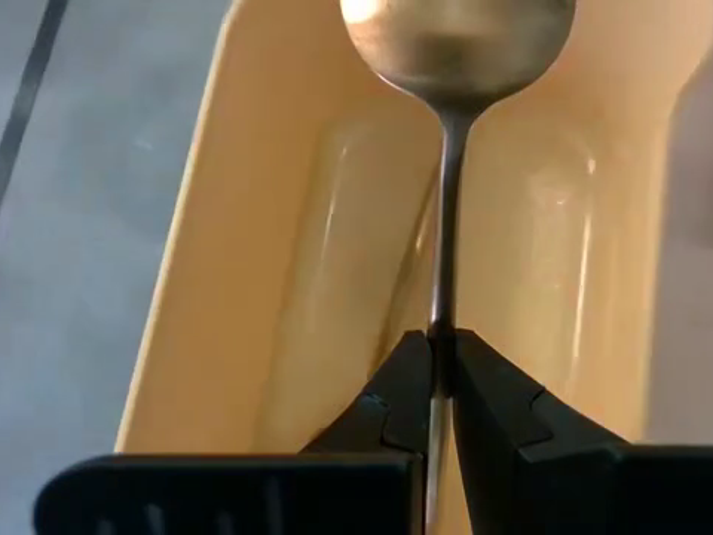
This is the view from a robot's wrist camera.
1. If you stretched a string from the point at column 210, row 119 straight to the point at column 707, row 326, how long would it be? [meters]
0.179 meters
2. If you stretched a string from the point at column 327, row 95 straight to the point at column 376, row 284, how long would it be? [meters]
0.080 meters
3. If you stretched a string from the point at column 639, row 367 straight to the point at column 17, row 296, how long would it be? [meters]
0.269 meters
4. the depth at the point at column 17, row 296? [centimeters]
23.6 centimeters
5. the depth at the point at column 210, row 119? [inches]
5.5 inches
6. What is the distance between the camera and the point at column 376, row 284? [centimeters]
18.9 centimeters
